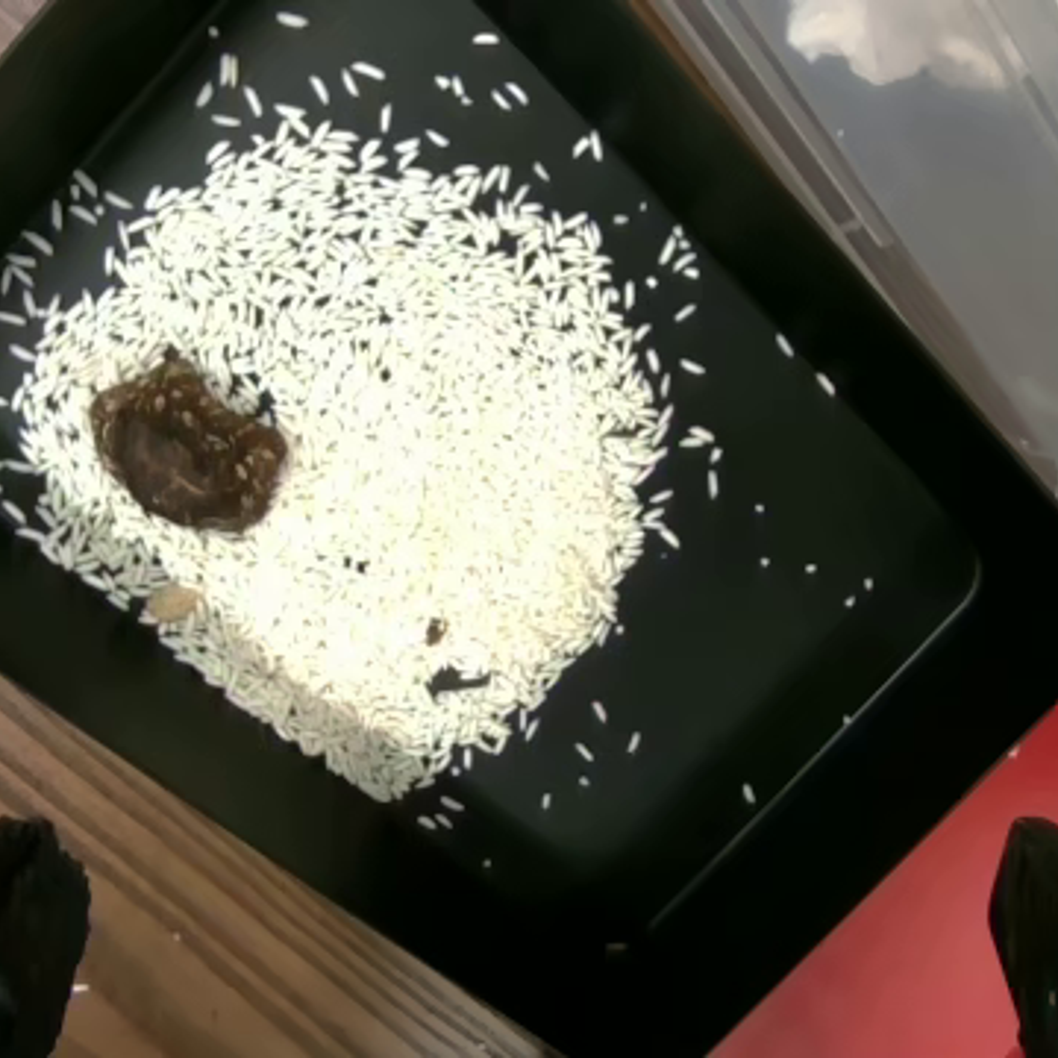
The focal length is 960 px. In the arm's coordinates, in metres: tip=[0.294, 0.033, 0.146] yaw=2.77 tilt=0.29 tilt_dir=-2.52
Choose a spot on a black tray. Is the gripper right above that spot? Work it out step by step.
Black tray: pixel (659, 894)
Going straight down, the gripper lands at: (438, 538)
Offset right in the image: about 0.065 m
Offset up in the image: about -0.112 m
Image right, in the arm's axes = (cos(yaw), sin(yaw)) = (cos(2.77), sin(2.77)) = (-0.932, 0.363)
Image up, in the arm's axes = (-sin(yaw), cos(yaw)) = (-0.363, -0.932)
Move = offset right * image right + offset up * image up = 0.065 * (-0.932, 0.363) + (-0.112) * (-0.363, -0.932) = (-0.020, 0.128) m
Target = tip + move = (0.294, 0.033) + (-0.020, 0.128) = (0.274, 0.161) m
Length of the move = sqrt((-0.020)^2 + 0.128^2) = 0.130 m
Lined up (within 0.02 m)? 0.130 >= 0.02, so no
